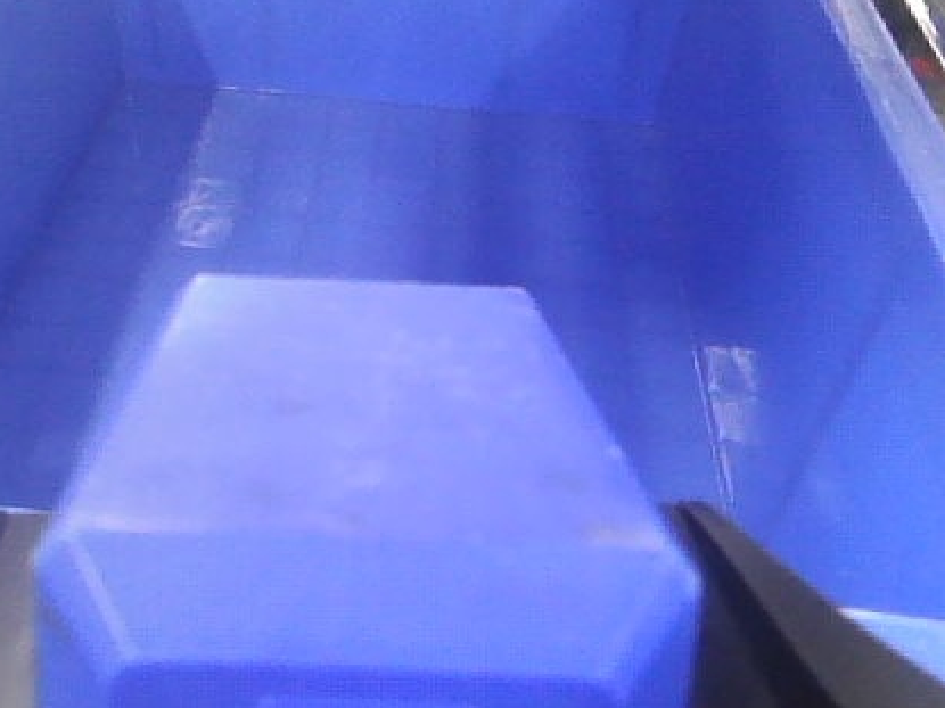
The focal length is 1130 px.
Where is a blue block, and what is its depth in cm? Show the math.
Location: (372, 593)
Edge pixels: (39, 569), (691, 569)
Apparent span = 691 - 39 = 652 px
Actual span ~ 4.0 cm
Distance from the camera = focal length * actual span / apparent span = 1130 * 4.0 / 652 = 6.9 cm
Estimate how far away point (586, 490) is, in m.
0.08
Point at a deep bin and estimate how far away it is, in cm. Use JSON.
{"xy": [563, 53], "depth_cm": 62.6}
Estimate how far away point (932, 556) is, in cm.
27.5
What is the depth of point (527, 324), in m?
0.10
